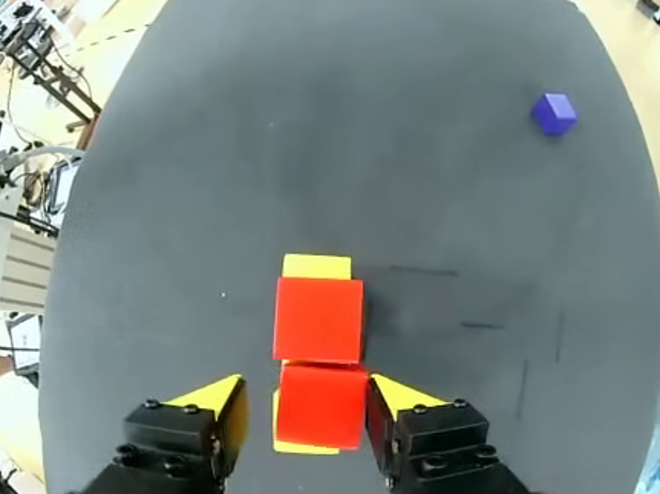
### How wide does the red cube at column 319, row 311 measure? Use inches. Use a full sentence.
The red cube at column 319, row 311 is roughly 1.2 in across.

### The small purple cube at column 555, row 113 and the red cube at column 319, row 311: which is further from the camera? Use a full sentence.
Depth comparison of the small purple cube at column 555, row 113 and the red cube at column 319, row 311: the farther is the small purple cube.

